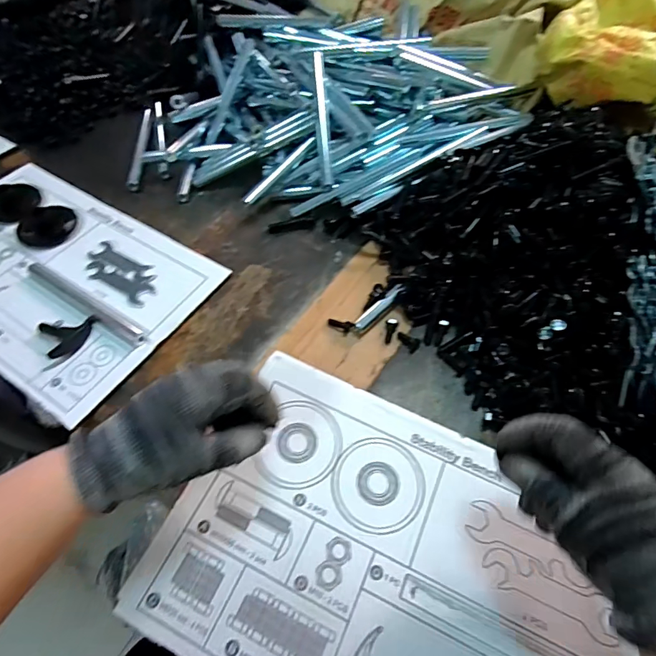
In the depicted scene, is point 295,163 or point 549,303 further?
point 295,163

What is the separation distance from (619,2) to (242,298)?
0.665 m

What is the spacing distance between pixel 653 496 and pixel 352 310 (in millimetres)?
307

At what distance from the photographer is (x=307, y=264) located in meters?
0.522

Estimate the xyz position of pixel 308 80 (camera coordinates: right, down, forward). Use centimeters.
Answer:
(-2.5, -33.0, 58.5)

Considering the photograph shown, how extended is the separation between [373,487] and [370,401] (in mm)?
75

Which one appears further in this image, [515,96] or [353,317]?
[515,96]

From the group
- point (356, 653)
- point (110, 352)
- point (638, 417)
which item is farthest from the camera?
point (110, 352)

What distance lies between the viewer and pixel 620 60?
0.465m

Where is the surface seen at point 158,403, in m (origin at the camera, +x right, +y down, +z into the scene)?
(-0.099, 0.044, 0.255)

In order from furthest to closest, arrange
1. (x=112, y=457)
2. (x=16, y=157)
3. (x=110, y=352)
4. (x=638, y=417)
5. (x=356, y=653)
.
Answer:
(x=16, y=157) → (x=110, y=352) → (x=638, y=417) → (x=356, y=653) → (x=112, y=457)

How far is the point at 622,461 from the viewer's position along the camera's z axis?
0.243 meters

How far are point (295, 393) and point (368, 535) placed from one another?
5.15 inches

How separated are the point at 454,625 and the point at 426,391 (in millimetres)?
190

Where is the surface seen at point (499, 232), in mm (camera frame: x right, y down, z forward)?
(180, -100, 462)

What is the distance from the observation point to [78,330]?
1.506 feet

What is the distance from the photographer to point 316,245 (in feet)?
1.769

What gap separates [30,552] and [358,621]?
0.210 m

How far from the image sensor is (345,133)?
56.7cm

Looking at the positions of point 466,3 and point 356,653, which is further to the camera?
point 466,3

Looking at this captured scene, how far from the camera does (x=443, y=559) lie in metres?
0.325

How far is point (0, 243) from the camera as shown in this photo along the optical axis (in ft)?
1.763

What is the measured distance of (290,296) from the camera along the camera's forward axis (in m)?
0.492
